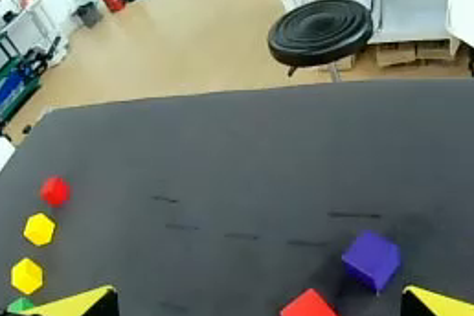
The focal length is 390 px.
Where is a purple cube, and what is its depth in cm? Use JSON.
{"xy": [372, 261], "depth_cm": 25.7}
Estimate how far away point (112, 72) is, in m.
2.903
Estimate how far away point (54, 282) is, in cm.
41.1
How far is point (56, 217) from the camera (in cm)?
49.8
